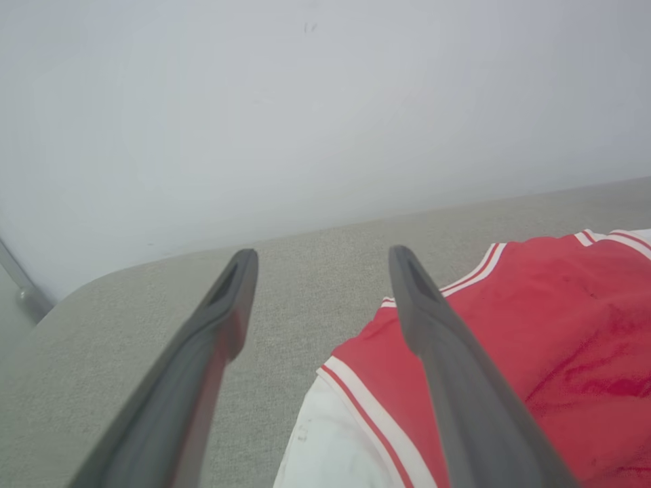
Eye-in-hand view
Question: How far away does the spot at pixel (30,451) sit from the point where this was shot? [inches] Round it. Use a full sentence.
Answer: The spot at pixel (30,451) is at a depth of 10 inches.

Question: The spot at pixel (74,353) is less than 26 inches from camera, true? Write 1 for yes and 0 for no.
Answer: 1

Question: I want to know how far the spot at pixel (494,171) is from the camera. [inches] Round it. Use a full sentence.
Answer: Relative to the camera, the spot at pixel (494,171) sits at a depth of 24 inches.

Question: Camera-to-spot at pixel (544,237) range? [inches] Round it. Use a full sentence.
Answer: Looking through the camera, the spot at pixel (544,237) is about 13 inches away.

